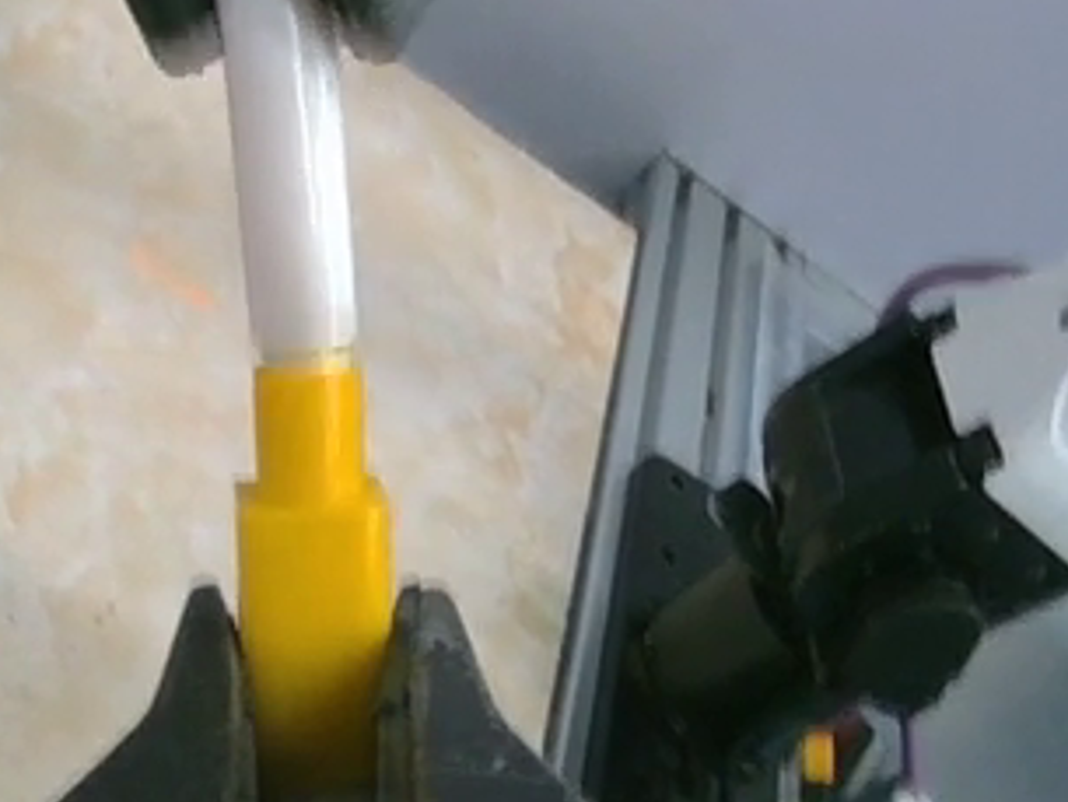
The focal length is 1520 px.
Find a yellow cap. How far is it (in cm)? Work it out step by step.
Position in the image: (316, 520)
Edges: (239, 593), (390, 593)
Apparent span = 390 − 239 = 151 px
Real span ≈ 1.2 cm
Depth = focal length × real span ÷ apparent span = 1520 × 1.2 ÷ 151 = 12.1 cm
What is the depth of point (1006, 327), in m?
0.400
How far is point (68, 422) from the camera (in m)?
0.443
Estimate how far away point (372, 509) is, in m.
0.125
